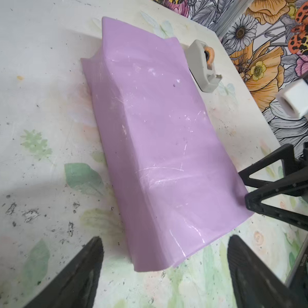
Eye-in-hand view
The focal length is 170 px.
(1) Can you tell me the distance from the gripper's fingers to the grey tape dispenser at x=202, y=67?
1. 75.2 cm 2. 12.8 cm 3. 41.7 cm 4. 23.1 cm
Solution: 3.
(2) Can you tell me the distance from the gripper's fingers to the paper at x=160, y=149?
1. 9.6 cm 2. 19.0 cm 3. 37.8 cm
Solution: 1.
